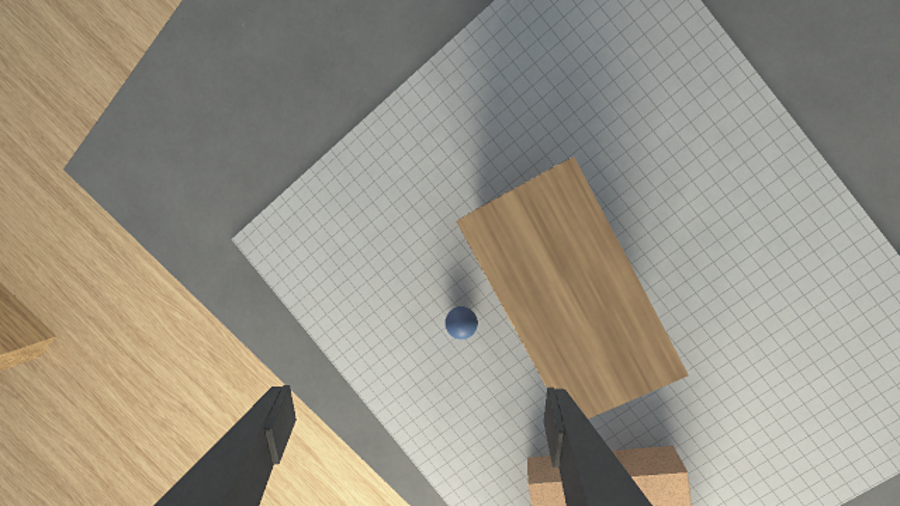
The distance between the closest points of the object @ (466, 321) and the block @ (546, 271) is 1.5 inches.
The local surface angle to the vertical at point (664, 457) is 0°.
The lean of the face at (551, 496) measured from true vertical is 90°.
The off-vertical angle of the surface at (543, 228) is 90°.
